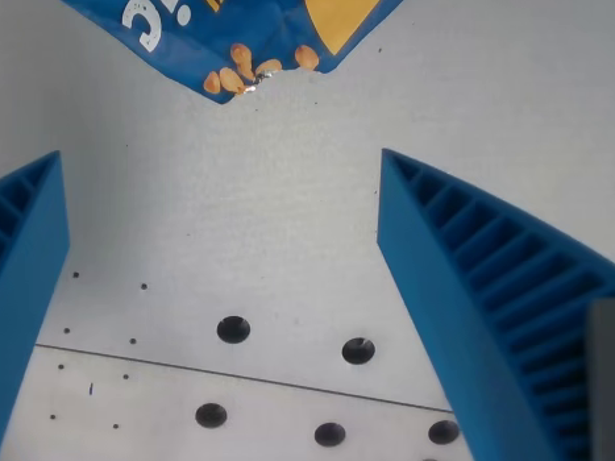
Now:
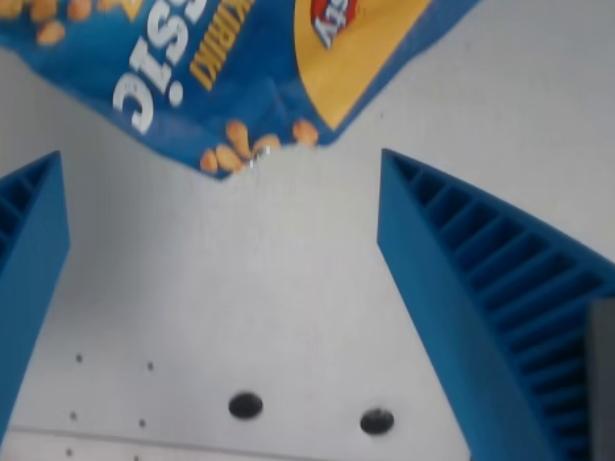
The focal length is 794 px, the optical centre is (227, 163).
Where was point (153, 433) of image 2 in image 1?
[142, 353]
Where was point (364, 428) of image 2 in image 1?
[345, 357]
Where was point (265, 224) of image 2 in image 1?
[262, 153]
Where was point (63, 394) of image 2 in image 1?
[60, 311]
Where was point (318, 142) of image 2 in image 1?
[318, 68]
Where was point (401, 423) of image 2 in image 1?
[381, 353]
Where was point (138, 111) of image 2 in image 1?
[147, 31]
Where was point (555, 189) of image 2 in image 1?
[540, 130]
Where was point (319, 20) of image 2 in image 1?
out of view
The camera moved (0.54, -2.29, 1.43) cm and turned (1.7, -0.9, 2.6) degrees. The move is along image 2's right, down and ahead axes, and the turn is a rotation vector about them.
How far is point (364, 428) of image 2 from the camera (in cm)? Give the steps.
In image 1: (345, 357)
Lens distortion: small
With the camera's turn undone = (345, 357) rotated by (-1.7, 0.9, -2.6) degrees = (368, 377)
Parallax in y = 377 - 428 = -51 px
Pixels from centre = 377 - 163 = 214 px
Depth = (focal length * move down - pixels from centre * move ahead) / parallax = (794 * (-2.29) - 214 * 1.43) / (-51) = (-1818.26 - 306.02) / (-51) = -2124.28 / (-51) = 41.7 cm
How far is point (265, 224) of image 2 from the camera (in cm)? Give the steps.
In image 1: (262, 153)
Lens distortion: small
With the camera's turn undone = (262, 153) rotated by (-1.7, 0.9, -2.6) degrees = (275, 175)
Parallax in y = 175 - 224 = -49 px
Pixels from centre = 175 - 163 = 12 px
Depth = (focal length * move down - pixels from centre * move ahead) / parallax = (794 * (-2.29) - 12 * 1.43) / (-49) = (-1818.26 - 17.16) / (-49) = -1835.42 / (-49) = 37.5 cm
